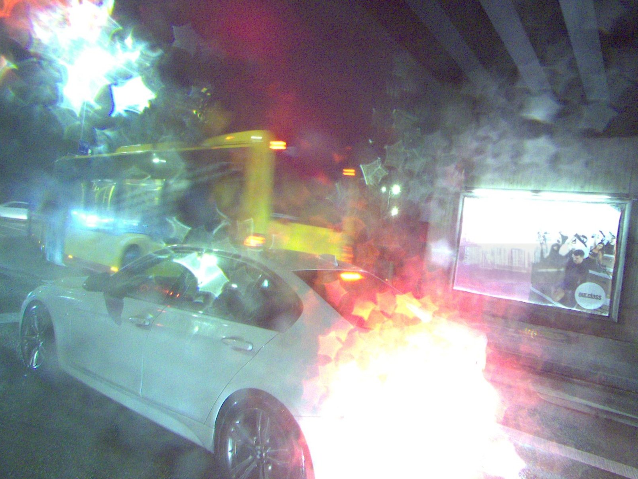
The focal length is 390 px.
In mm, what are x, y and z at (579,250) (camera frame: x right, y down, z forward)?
(6249, 249, 9066)

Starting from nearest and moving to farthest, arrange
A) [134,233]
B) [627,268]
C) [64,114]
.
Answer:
[134,233], [627,268], [64,114]

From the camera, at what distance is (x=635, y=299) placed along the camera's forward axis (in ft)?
27.9

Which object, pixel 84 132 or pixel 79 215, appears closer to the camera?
pixel 79 215

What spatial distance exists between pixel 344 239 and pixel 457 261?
479cm

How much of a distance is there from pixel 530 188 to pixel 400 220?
26.5ft

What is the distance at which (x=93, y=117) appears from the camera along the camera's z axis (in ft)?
83.7

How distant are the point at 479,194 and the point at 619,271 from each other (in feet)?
11.9

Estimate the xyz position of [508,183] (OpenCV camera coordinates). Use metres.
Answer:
(5.00, -1.43, 10.13)

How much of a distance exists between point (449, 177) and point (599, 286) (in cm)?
452

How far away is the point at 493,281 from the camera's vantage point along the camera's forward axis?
33.0ft

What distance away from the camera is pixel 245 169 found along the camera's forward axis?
19.5 ft

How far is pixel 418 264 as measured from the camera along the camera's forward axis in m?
13.6

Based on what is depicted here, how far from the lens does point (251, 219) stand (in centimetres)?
580

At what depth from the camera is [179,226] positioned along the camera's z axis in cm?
817

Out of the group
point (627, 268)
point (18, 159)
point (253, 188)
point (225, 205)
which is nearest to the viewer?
point (253, 188)

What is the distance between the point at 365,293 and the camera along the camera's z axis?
299cm

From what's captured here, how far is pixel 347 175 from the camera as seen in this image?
7096 mm

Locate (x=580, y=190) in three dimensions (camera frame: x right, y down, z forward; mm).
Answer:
(6373, -1153, 9249)

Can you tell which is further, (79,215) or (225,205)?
(79,215)

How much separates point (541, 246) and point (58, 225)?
39.9 ft

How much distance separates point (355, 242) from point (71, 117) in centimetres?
2444

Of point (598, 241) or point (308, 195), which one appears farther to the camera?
point (598, 241)
